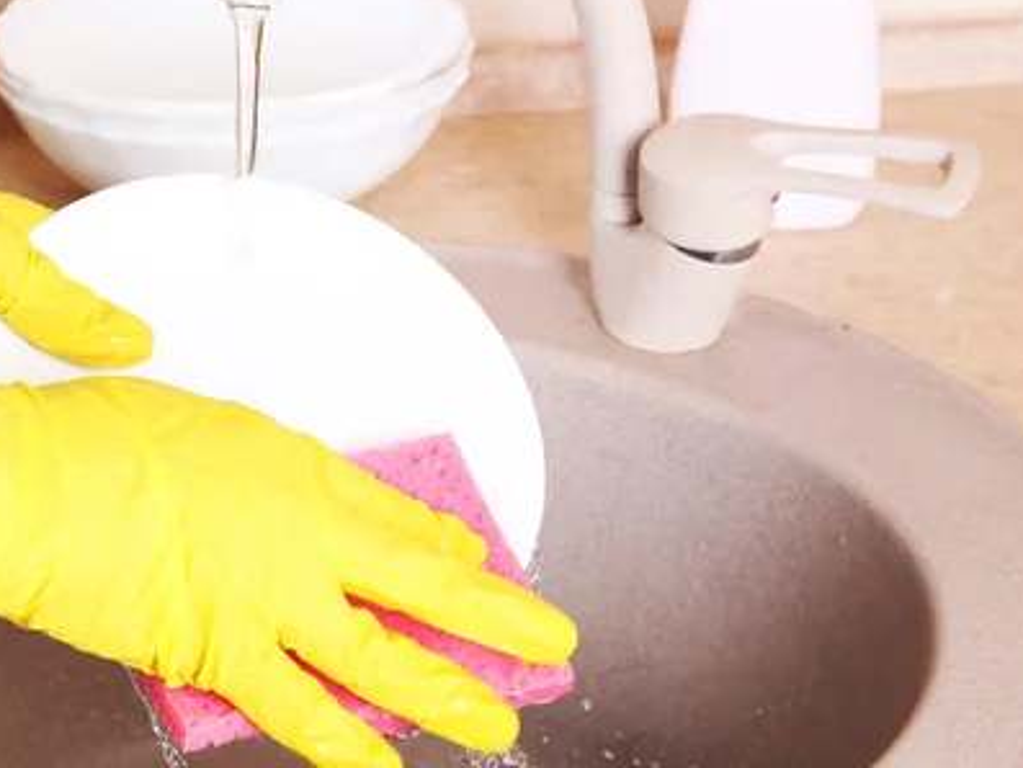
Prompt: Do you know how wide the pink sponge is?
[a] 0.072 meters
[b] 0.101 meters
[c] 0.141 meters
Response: [b] 0.101 meters

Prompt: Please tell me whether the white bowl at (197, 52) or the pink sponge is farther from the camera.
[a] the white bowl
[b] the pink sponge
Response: [a] the white bowl

